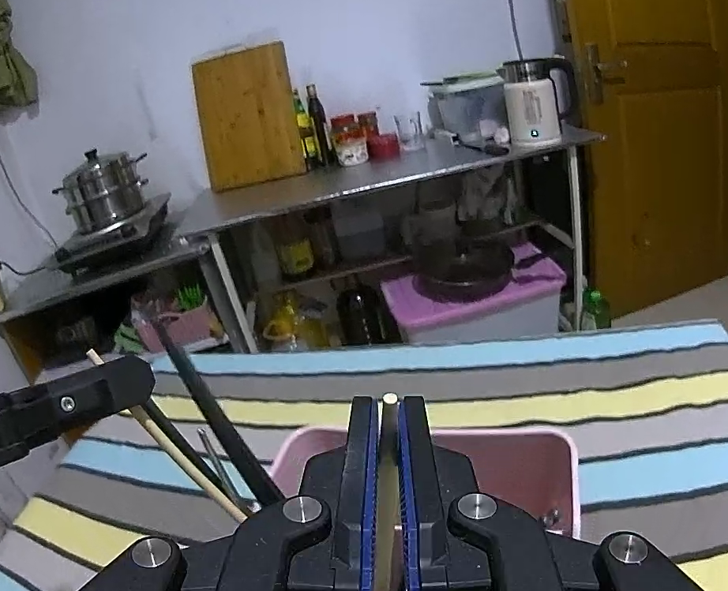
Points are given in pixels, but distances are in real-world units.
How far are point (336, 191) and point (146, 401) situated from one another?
107.1 centimetres

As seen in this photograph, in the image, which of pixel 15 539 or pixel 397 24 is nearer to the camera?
pixel 15 539

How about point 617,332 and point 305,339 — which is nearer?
point 617,332

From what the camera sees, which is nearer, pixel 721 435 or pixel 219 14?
pixel 721 435

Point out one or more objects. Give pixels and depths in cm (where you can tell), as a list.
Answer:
- steamer pot (106, 192): 119.3 cm
- thin metal utensil (388, 519)
- steel counter (386, 180): 120.6 cm
- yellow door (639, 61): 122.3 cm
- striped cloth (702, 472): 28.8 cm

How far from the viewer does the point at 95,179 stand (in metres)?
1.171

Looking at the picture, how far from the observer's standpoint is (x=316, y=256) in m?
1.573

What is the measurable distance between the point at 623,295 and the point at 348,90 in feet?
3.901

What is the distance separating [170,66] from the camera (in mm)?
1370

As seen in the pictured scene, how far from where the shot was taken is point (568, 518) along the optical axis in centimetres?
17.7

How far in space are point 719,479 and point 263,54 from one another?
1518 mm

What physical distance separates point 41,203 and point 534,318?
1.707 m

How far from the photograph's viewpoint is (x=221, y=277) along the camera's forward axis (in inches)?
47.65

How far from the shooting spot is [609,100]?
1266 millimetres

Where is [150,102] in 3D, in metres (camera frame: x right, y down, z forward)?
(-0.708, -0.632, 1.403)

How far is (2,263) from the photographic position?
1.201 metres

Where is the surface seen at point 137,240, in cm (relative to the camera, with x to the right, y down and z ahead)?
(-58.5, -14.1, 115.7)

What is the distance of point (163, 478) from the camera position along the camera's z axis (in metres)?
0.422
